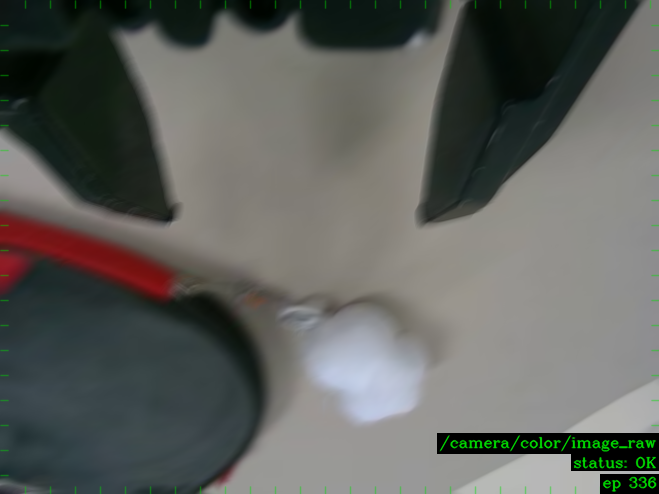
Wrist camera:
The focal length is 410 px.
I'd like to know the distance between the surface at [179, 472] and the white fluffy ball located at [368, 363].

0.142 m.

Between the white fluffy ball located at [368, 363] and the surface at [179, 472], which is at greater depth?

The surface at [179, 472].

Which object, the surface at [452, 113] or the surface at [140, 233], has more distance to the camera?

The surface at [140, 233].

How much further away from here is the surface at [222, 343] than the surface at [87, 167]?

0.110 m.

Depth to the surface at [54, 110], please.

0.061 m.

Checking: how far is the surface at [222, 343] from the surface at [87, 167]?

0.124 m.

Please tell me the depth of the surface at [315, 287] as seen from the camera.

0.182 m.

